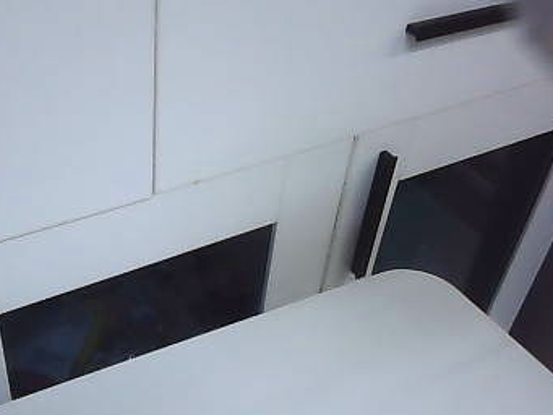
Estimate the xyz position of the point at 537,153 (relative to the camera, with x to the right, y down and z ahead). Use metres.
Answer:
(0.296, -0.060, 0.888)

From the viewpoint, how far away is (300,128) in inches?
23.89

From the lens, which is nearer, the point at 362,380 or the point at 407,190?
the point at 362,380

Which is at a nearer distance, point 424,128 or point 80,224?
point 80,224

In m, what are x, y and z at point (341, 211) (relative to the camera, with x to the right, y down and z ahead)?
(0.061, 0.004, 0.707)

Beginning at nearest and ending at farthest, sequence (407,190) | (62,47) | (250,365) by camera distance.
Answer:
(62,47), (250,365), (407,190)

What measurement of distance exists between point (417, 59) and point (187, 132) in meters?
0.221

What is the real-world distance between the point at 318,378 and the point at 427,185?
285 millimetres

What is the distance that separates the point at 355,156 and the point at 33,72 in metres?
0.321

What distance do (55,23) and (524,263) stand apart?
2.465ft

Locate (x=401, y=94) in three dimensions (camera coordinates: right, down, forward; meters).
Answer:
(0.106, -0.096, 0.659)

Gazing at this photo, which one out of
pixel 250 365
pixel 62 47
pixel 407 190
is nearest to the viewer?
pixel 62 47

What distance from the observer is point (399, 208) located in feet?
2.573

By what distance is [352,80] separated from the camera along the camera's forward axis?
61.0 centimetres

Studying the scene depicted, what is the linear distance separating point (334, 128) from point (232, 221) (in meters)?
0.115

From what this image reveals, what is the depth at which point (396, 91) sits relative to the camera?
652 millimetres

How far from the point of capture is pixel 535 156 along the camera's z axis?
89.2cm

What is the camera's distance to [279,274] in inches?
27.90

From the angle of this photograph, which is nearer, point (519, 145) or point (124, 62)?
point (124, 62)

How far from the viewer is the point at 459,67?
2.240 ft

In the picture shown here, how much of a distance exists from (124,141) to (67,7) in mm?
107

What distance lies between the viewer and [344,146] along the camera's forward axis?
65.4cm

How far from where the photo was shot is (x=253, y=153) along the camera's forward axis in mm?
591
